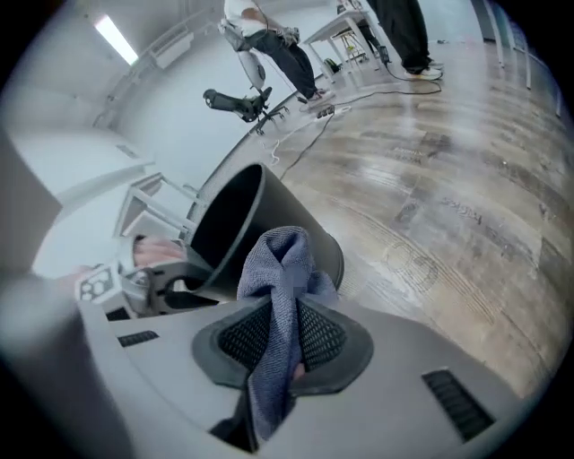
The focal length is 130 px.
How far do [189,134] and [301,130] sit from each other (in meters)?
3.044

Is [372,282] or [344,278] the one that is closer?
[372,282]

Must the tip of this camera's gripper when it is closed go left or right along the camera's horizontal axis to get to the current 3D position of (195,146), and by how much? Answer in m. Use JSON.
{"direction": "left", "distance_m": 2.086}

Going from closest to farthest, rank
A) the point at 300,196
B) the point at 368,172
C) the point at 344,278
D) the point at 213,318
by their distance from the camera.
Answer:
the point at 213,318 → the point at 344,278 → the point at 368,172 → the point at 300,196

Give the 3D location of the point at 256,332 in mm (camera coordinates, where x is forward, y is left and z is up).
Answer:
(75, 19, -69)

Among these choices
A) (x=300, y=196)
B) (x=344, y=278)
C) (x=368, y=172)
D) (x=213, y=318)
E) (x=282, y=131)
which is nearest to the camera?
(x=213, y=318)

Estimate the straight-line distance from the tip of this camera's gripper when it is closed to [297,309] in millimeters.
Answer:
22

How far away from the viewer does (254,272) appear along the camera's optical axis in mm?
102

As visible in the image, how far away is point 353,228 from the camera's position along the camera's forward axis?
1.044 ft

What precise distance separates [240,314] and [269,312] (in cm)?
3.0

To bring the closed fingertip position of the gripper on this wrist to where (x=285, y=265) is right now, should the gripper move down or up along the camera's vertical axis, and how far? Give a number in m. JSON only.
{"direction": "up", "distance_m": 0.022}

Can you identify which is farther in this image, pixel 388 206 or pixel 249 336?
pixel 388 206

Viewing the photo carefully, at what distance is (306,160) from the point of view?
621 mm

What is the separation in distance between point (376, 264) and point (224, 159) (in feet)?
12.137

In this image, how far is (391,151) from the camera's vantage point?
341mm

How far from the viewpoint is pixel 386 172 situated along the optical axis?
0.324m

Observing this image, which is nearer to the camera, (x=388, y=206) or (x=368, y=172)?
(x=388, y=206)

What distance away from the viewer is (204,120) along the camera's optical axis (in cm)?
232.1

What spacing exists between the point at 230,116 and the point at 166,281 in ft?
12.292

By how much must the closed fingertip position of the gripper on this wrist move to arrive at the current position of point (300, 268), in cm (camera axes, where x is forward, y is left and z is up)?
(0.2, -2.0, 1.9)

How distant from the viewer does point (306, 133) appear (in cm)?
81.0

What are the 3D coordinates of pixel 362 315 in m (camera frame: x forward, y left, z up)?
(0.065, -0.045, -0.051)

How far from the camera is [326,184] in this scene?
17.95 inches

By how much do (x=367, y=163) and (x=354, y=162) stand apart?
0.157 ft

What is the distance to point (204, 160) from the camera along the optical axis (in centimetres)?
278.6

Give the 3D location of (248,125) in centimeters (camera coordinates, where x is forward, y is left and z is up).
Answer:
(283.1, 89.5, 250.5)

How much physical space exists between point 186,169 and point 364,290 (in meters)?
3.849
